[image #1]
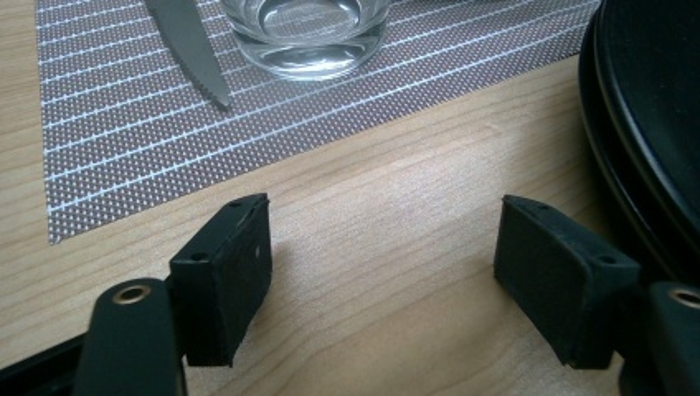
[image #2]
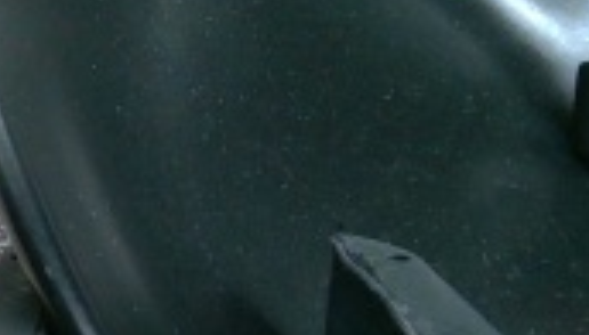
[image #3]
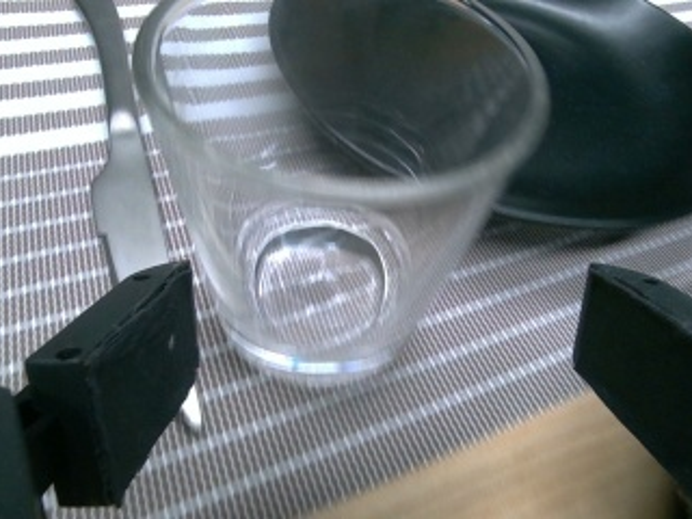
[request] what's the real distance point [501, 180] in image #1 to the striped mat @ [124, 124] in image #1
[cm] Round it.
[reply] 14
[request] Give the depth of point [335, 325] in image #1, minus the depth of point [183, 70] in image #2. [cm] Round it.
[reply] -4
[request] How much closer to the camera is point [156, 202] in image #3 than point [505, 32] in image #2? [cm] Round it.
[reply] 6
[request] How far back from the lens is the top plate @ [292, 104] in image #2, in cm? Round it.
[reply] 17
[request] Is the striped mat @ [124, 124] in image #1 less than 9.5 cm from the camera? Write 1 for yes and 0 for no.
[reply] 0
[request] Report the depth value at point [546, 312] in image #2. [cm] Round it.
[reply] 18
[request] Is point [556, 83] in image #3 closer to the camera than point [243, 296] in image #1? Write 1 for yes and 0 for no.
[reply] 0
